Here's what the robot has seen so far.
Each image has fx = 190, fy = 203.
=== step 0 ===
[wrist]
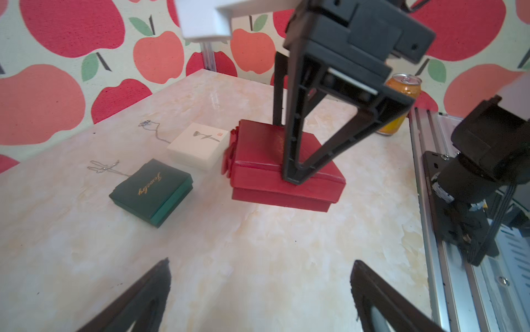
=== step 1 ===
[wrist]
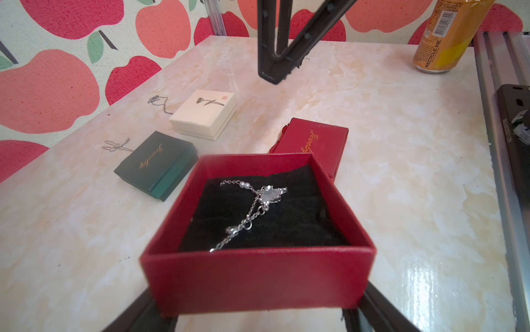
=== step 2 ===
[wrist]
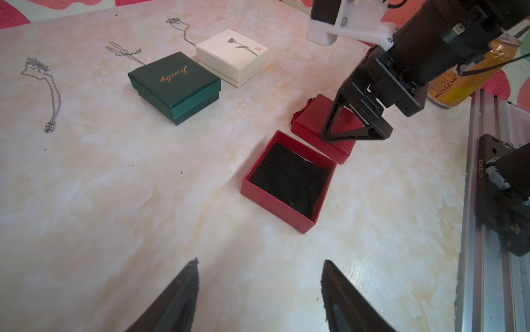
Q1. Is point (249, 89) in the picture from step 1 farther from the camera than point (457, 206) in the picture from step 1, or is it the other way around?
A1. Point (249, 89) in the picture from step 1

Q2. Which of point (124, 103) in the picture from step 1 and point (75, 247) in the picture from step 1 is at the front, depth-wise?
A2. Point (75, 247) in the picture from step 1

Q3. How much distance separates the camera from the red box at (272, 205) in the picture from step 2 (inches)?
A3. 7.6in

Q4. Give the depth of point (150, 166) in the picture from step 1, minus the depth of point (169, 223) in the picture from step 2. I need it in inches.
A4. 2.9in

